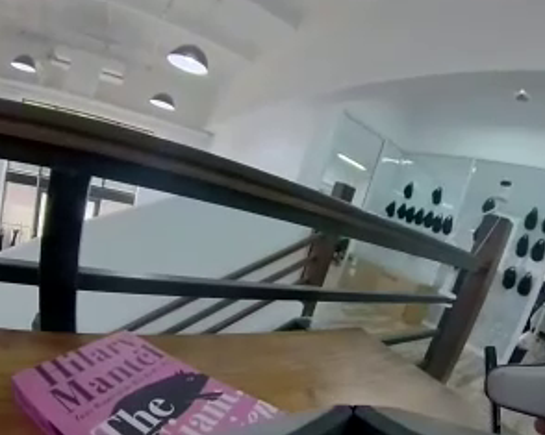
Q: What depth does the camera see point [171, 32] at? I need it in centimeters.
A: The camera is 438.1cm from point [171, 32].
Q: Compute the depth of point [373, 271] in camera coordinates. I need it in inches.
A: 139.7in from the camera.
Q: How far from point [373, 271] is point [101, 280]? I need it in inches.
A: About 140.4in apart.
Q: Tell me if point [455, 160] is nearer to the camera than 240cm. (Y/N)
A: N.
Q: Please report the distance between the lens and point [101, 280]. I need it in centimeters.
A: The camera is 44.2cm from point [101, 280].
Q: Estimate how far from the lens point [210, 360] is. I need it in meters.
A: Point [210, 360] sits about 0.379m away.
